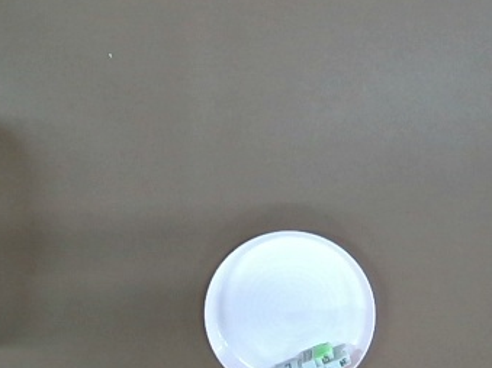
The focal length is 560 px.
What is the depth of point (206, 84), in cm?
60.3
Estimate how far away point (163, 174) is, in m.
0.61
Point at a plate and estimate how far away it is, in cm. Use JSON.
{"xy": [288, 293], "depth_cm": 61.8}
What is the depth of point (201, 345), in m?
0.63
